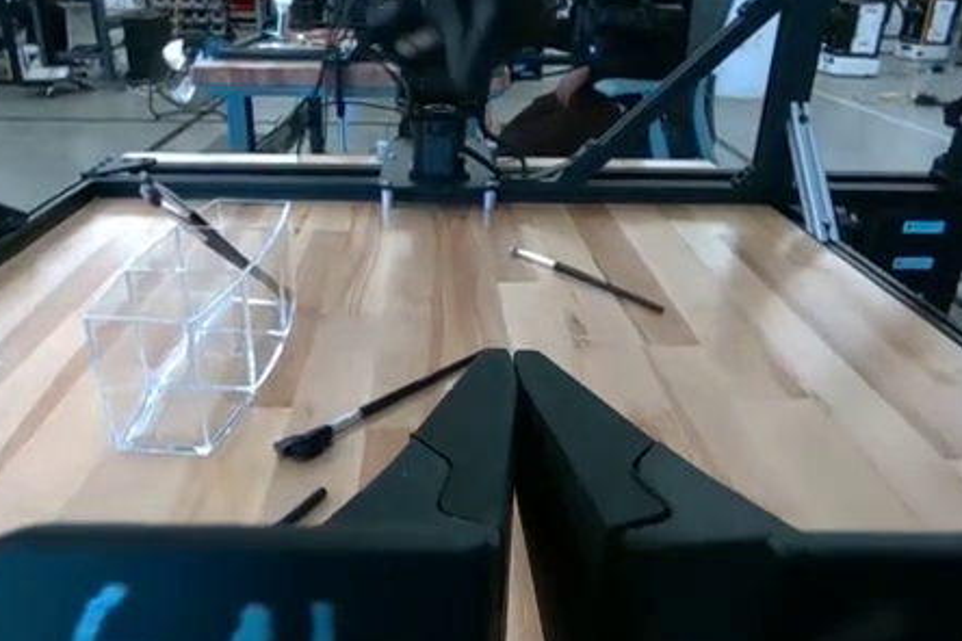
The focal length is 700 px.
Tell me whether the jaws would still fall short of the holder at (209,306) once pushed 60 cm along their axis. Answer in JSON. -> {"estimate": false}
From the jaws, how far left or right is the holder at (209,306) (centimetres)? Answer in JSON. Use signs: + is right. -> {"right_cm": -17}
